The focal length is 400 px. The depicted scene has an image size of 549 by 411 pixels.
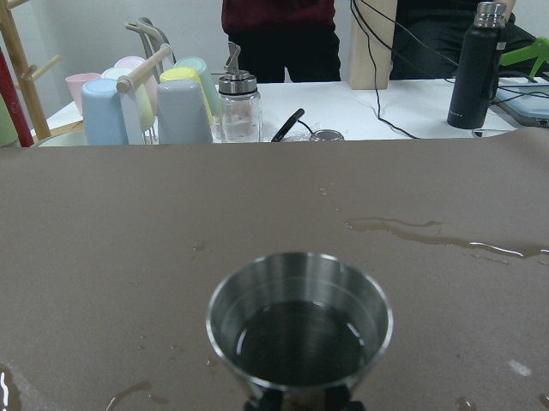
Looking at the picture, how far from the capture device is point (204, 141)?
54.7 cm

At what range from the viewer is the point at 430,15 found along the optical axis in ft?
4.291

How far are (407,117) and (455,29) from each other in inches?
24.98

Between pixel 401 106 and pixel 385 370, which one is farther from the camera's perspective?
pixel 401 106

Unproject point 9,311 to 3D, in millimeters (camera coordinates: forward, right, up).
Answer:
(261, -175, -68)

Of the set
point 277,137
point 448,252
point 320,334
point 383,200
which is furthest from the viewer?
point 277,137

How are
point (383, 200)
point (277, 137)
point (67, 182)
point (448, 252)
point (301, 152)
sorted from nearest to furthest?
point (448, 252), point (383, 200), point (67, 182), point (301, 152), point (277, 137)

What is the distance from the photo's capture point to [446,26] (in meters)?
1.278

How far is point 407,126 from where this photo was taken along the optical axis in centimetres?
82.4

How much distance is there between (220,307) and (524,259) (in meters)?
0.238

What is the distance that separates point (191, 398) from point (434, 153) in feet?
1.226

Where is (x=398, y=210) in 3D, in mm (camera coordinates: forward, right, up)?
(356, 110, -2)

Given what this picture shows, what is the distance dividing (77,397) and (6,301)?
0.345 ft

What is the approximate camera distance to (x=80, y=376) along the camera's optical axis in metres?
0.219

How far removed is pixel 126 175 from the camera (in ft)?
1.395

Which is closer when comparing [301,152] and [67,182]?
[67,182]

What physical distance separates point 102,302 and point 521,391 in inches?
9.96

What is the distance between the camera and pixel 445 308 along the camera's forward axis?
256mm

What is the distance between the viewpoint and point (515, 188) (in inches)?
15.11

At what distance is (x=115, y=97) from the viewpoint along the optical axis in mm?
508

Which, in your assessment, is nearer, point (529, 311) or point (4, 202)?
point (529, 311)

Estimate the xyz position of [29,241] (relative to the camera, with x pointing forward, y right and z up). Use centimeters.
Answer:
(32.7, -20.1, -2.8)

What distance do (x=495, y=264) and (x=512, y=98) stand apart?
2.405ft
